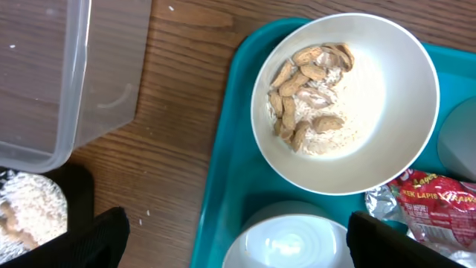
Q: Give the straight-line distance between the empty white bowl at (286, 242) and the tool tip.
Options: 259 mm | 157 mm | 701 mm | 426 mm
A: 157 mm
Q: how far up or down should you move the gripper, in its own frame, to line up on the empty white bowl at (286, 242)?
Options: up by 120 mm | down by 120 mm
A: down by 120 mm
